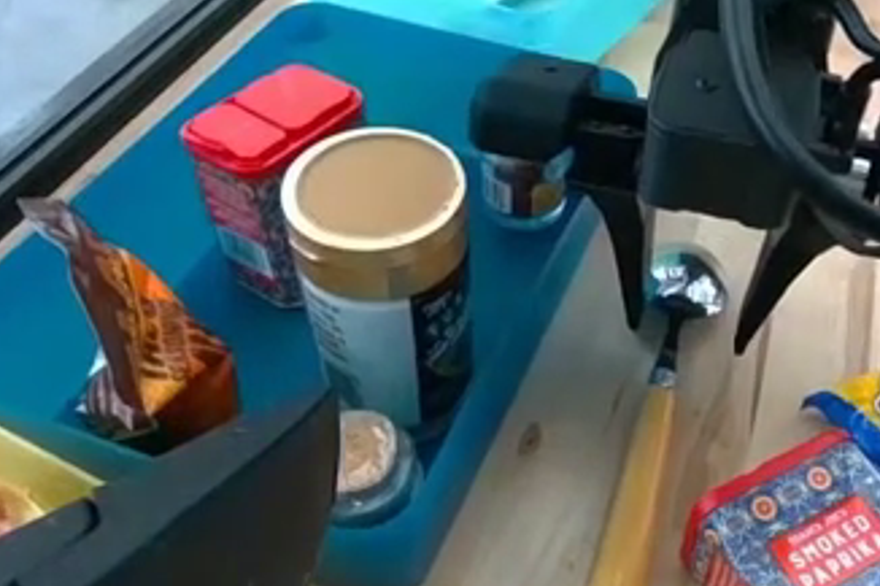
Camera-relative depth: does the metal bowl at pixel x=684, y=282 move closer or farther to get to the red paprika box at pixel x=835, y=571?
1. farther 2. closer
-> 2
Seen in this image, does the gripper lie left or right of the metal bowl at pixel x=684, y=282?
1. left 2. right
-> 1
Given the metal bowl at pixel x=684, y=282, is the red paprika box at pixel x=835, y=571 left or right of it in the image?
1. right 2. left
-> 1
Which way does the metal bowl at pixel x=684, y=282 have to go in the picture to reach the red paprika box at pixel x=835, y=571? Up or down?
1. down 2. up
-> 1
